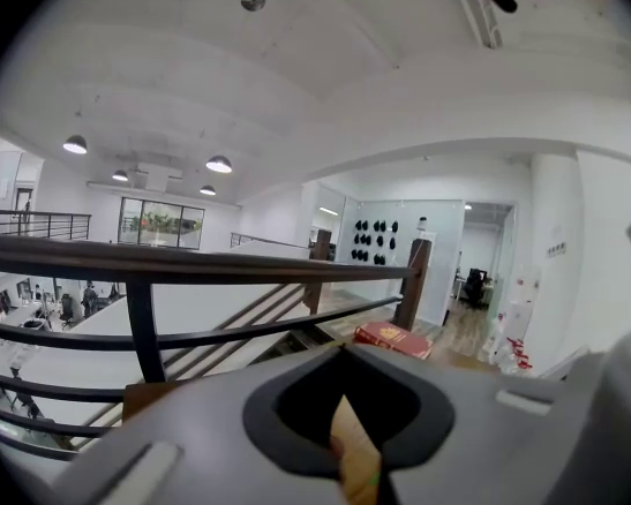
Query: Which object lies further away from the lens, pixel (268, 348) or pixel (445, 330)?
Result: Pixel (445, 330) is farther.
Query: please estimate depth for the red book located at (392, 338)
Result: The depth is 1.9 ft.
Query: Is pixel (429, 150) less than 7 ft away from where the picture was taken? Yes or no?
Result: yes
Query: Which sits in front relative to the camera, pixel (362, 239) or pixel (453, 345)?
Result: Pixel (453, 345) is closer to the camera.
